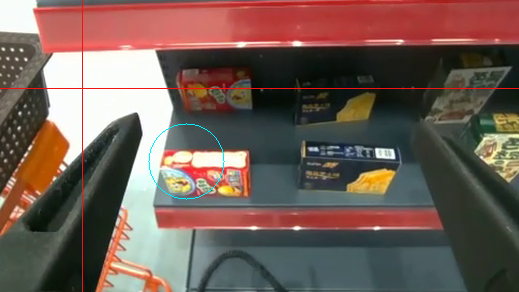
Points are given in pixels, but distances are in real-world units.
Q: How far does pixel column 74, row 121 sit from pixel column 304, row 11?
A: Approximately 51.0 inches
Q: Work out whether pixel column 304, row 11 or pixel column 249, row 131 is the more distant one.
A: Pixel column 249, row 131
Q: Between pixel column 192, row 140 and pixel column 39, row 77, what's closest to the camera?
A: Pixel column 39, row 77
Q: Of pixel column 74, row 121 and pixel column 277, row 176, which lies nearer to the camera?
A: Pixel column 277, row 176
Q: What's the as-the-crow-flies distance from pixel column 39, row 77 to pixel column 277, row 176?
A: Approximately 17.1 inches
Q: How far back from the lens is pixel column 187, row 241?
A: Approximately 40.7 inches
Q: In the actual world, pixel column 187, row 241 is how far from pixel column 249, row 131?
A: Approximately 18.4 inches
